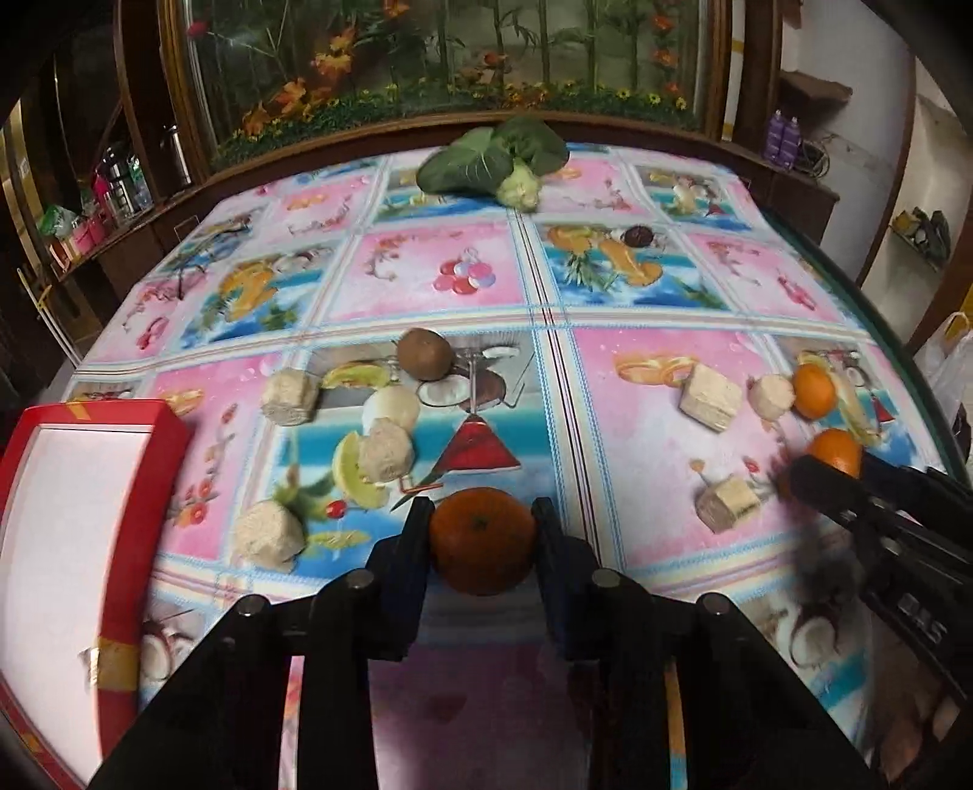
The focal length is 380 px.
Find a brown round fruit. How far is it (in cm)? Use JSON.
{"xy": [481, 533], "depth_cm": 9.8}
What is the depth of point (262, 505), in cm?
12.5
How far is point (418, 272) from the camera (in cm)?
24.1
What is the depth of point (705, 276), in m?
0.236
